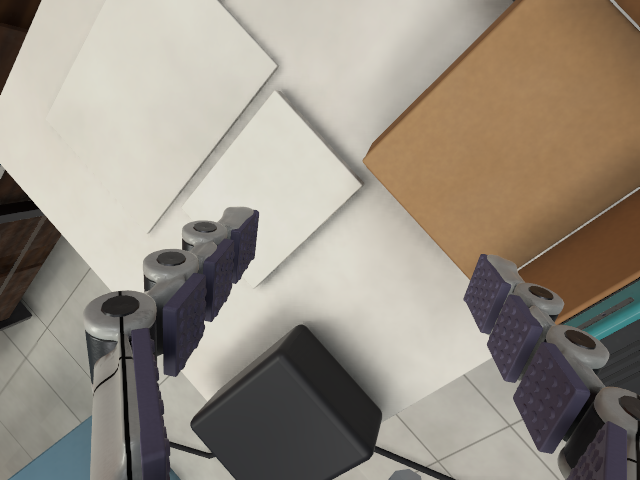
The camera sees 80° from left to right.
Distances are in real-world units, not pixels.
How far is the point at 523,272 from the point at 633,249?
0.080 metres

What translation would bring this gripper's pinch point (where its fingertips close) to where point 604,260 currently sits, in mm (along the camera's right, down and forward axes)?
(173, 3, 105)

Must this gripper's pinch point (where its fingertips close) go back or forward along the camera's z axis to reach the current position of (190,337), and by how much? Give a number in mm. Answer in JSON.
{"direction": "back", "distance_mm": 47}

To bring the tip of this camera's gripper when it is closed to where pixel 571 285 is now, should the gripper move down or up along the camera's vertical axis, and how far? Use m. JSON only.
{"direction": "down", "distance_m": 0.020}

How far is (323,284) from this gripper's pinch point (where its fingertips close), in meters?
0.383

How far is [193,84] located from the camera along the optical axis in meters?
0.509

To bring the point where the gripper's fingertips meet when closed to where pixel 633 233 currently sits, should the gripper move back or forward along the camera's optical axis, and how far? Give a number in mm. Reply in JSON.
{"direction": "forward", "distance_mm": 103}

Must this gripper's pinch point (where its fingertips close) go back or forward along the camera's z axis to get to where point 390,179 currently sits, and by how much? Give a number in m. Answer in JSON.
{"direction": "forward", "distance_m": 0.187}

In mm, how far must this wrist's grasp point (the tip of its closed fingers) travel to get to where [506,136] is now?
219

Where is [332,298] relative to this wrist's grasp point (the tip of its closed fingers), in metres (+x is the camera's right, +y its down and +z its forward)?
(0.000, 0.071, 0.380)

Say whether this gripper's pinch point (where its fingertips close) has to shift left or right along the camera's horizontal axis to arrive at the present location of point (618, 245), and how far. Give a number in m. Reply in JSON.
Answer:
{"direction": "right", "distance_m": 0.183}

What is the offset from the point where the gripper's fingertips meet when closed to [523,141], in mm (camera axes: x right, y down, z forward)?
(142, -88, 148)

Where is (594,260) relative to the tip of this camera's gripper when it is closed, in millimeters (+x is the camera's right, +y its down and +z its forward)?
(172, 3, 112)

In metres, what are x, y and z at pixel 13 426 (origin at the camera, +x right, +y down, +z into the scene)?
(-1.810, 1.101, 2.239)

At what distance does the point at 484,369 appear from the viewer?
1.246m

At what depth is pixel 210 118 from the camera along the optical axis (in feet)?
1.684

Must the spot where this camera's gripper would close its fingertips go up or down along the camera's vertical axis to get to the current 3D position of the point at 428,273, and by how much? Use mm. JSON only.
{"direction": "down", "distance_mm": 31}

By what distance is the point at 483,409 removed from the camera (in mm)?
1281

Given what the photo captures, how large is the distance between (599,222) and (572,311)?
0.287ft

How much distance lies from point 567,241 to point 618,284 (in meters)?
0.073
